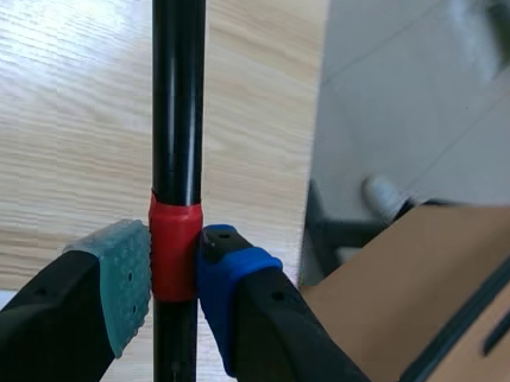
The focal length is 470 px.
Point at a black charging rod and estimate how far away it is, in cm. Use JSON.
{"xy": [180, 87], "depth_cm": 10.0}
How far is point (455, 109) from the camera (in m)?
1.792
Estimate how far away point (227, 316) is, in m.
0.097
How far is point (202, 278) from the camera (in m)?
0.110
